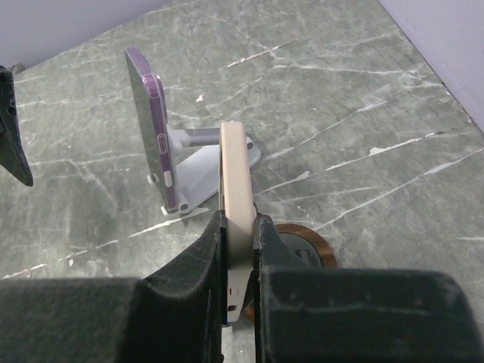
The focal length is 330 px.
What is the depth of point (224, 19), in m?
0.55
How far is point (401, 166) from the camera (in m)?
0.30
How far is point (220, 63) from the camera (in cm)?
48.2
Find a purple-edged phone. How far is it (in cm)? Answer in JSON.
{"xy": [144, 79], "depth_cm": 23.9}
